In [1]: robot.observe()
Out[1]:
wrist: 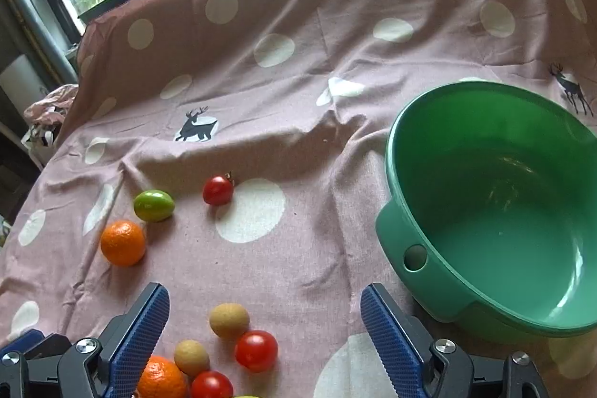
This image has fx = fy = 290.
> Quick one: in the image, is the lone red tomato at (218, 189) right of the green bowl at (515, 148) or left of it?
left
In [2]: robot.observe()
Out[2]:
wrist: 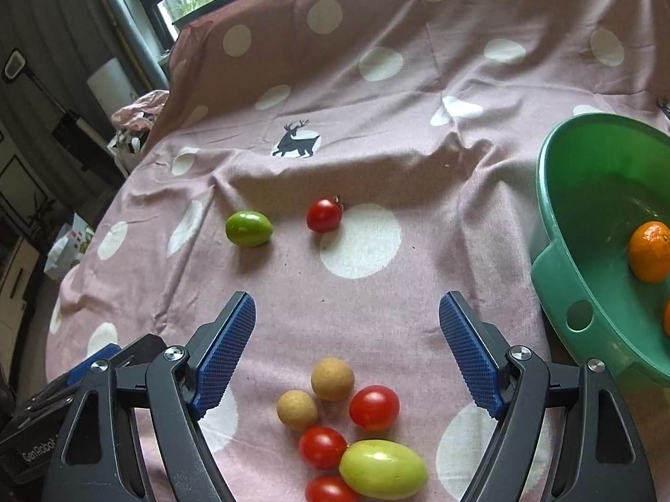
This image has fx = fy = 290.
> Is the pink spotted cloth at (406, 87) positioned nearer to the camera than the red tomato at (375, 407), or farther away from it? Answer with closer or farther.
farther
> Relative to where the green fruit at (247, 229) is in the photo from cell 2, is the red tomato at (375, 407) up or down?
down
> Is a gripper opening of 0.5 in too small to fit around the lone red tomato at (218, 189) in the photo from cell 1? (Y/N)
Y.
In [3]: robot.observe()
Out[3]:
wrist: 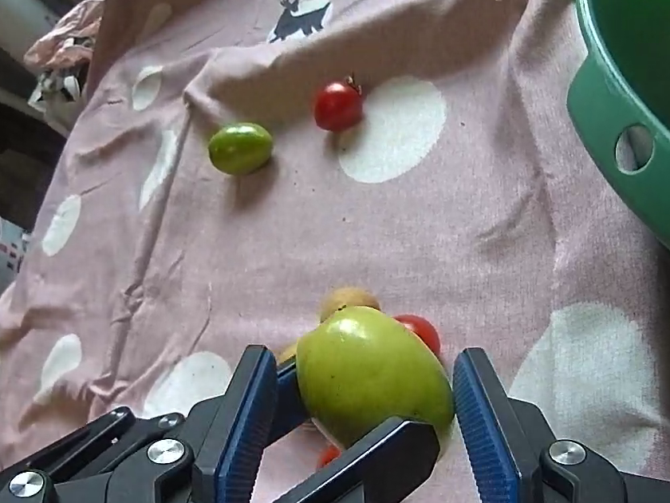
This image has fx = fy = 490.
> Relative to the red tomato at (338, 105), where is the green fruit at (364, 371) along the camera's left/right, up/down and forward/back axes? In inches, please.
0.6 right, 4.2 down, 6.4 back
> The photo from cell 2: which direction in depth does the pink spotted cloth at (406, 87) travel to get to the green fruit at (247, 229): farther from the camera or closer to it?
closer
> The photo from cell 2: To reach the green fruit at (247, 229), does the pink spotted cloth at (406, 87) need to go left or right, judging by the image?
left
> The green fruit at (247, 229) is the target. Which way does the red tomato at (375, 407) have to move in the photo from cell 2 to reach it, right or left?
left
